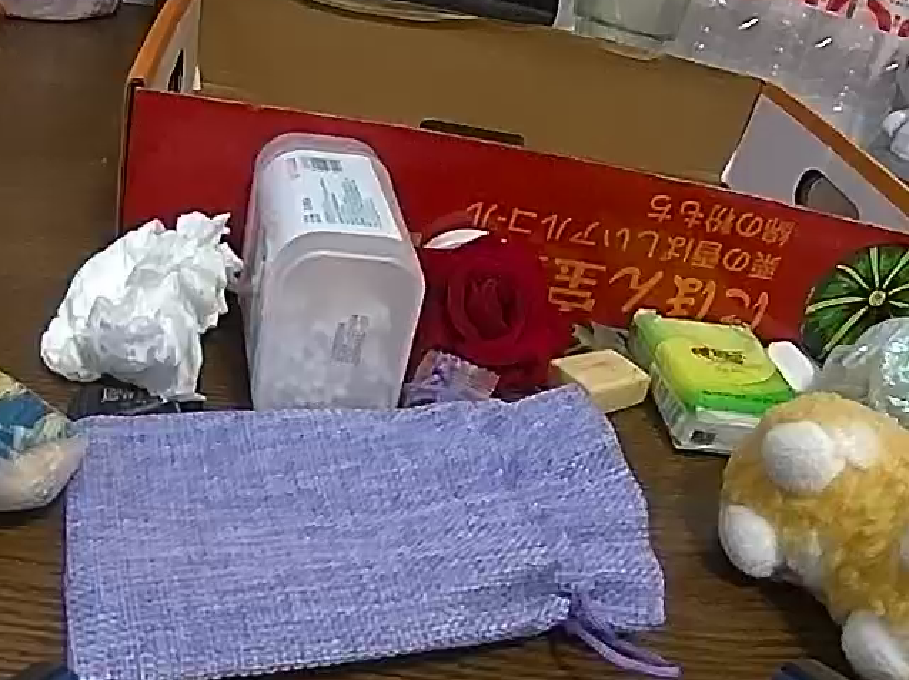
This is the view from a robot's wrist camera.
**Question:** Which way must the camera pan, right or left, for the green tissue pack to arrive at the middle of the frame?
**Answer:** Right

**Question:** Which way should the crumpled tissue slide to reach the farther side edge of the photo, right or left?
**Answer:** Right

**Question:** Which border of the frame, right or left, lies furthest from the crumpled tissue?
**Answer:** Right

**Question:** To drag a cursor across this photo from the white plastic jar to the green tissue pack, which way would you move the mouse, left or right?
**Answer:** Right

